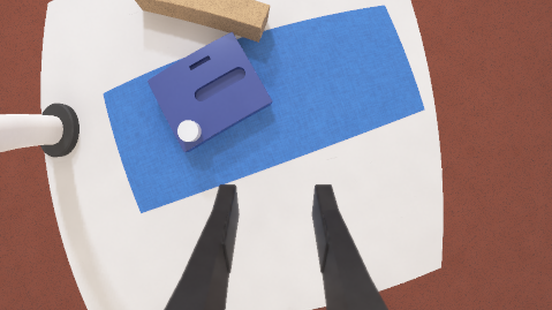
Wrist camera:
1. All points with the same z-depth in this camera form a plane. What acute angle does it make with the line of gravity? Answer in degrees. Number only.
84
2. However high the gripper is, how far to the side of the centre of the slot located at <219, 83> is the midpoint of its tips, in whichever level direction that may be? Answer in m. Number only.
0.113
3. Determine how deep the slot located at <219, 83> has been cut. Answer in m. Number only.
0.010
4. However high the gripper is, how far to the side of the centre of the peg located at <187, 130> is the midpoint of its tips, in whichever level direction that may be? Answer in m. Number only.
0.095
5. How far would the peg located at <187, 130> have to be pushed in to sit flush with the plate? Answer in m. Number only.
0.022
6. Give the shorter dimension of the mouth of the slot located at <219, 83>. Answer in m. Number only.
0.019
